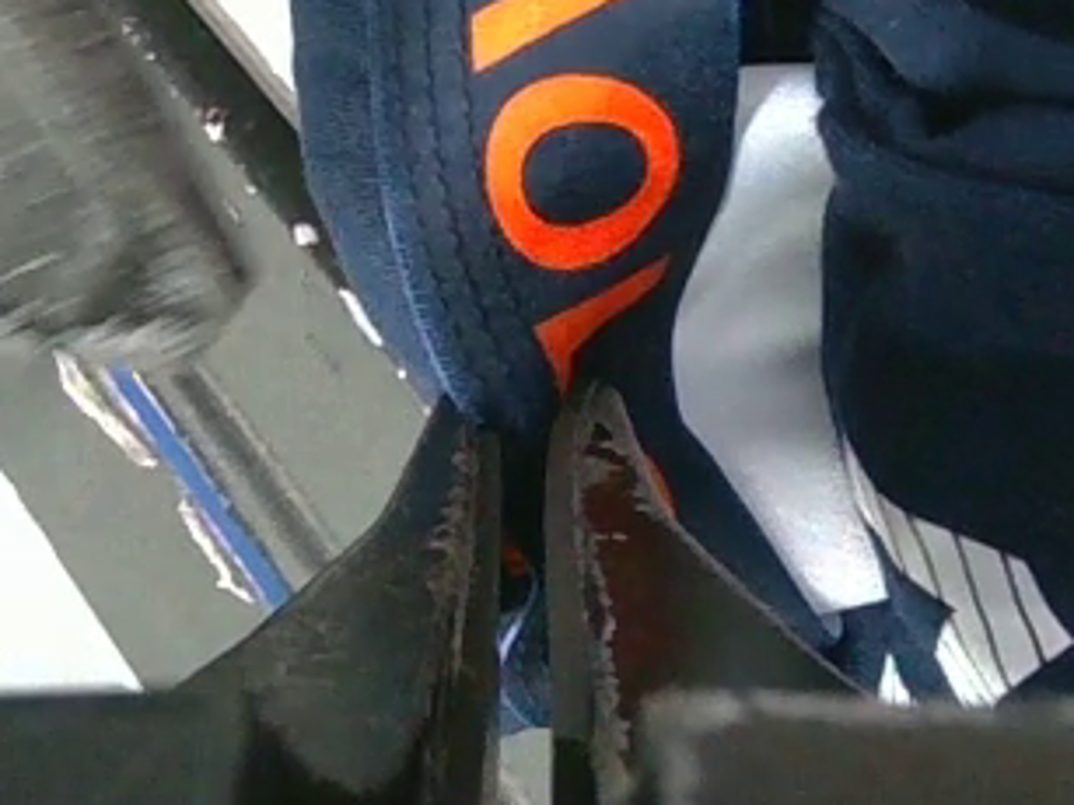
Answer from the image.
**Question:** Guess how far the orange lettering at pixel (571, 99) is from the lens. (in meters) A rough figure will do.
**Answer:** 0.12 m.

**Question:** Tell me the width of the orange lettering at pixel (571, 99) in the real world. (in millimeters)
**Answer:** 17 mm.

